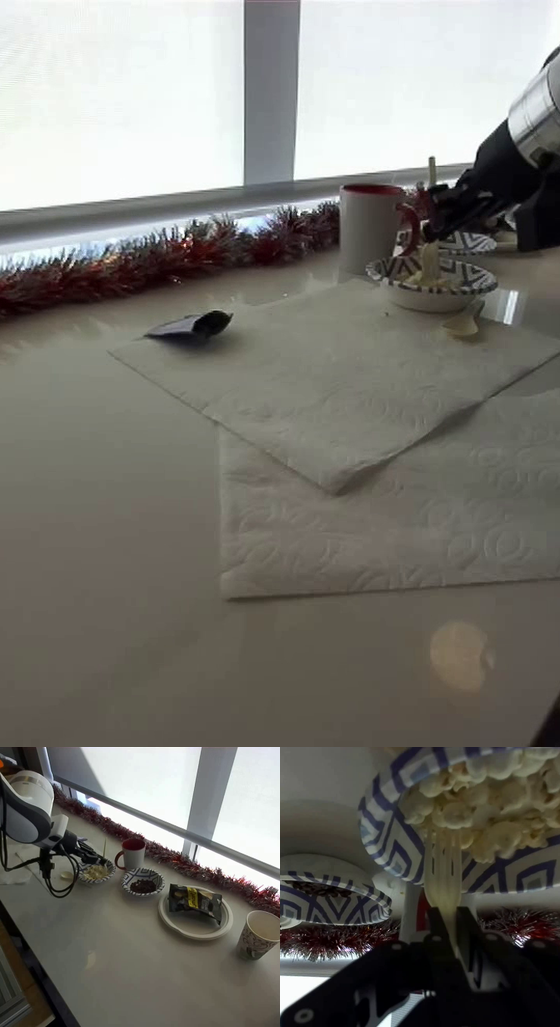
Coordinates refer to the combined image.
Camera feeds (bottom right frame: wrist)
what is distance between the white fork at pixel (444, 883) and the spot at (472, 879) Answer: 51 millimetres
Need the camera-distance difference: the spot at (472, 879) minus the spot at (519, 802). Answer: 60 millimetres
the spot at (437, 868) or the spot at (465, 1006) nearer to camera Answer: the spot at (465, 1006)
How far is the white fork at pixel (444, 883) from where the picture was taken? Answer: 173 millimetres
Can you tell if the spot at (526, 979) is closer to the camera than the spot at (413, 803)? Answer: yes
how far apart the spot at (526, 979) and the spot at (519, 802) Answer: 100 millimetres
